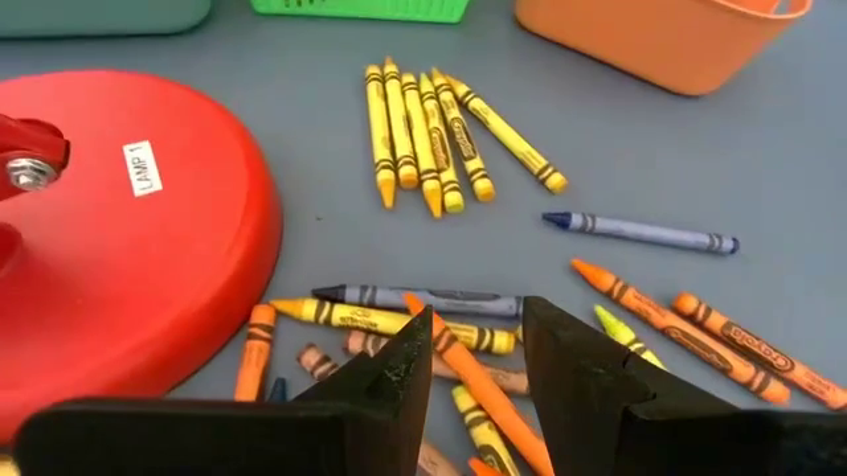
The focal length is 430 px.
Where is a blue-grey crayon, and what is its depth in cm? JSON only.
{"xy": [575, 222], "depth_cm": 19.3}
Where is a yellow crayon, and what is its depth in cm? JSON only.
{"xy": [536, 164], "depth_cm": 20.9}
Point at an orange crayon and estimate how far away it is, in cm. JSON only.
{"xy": [760, 382], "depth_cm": 16.3}
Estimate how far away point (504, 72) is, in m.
0.25
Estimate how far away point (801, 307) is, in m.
0.19
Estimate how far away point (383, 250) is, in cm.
18.2
